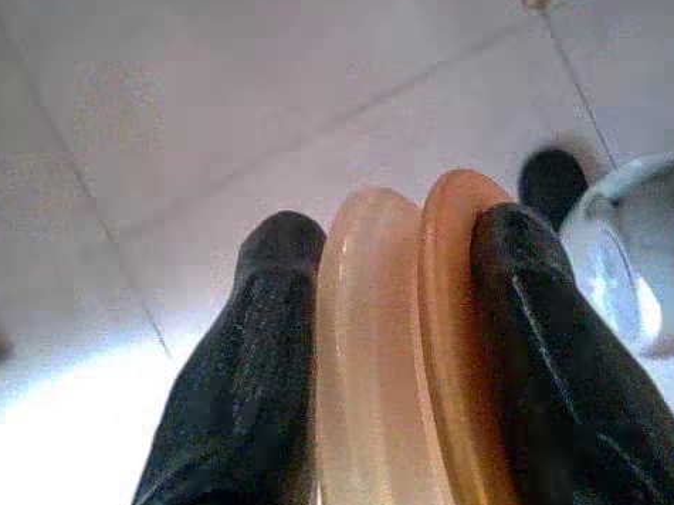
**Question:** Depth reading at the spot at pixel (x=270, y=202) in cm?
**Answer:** 67.2

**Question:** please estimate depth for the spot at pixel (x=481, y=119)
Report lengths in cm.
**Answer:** 60.3

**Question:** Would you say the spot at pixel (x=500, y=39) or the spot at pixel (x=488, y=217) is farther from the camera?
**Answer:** spot at pixel (x=500, y=39)

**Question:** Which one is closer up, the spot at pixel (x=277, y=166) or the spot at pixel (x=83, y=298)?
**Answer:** spot at pixel (x=277, y=166)

